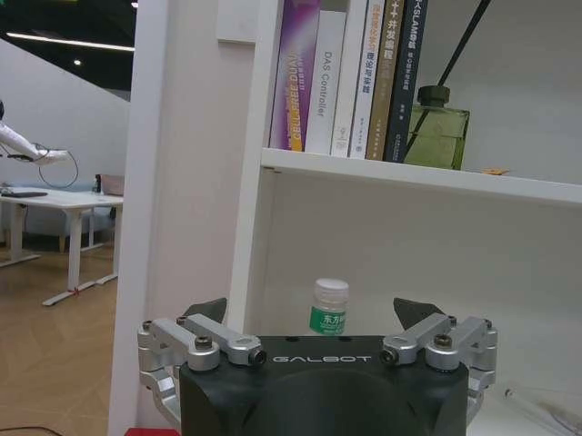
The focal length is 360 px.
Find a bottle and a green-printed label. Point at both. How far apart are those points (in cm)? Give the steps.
Bottle: at (330, 292), depth ≈ 40.4 cm
Green-printed label: at (324, 322), depth ≈ 40.6 cm
Offset across the image ≈ 3.5 cm
Depth offset = 40.6 − 40.4 = 0.2 cm
Straight-line distance = √(offset across the image² + depth offset²) = √(3.5² + 0.2²) = 3.5 cm
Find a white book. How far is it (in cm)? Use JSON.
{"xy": [344, 118], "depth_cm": 41.5}
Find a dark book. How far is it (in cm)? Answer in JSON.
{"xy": [415, 26], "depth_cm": 40.2}
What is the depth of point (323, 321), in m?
0.406
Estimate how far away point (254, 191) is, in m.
0.373
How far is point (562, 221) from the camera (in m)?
0.607
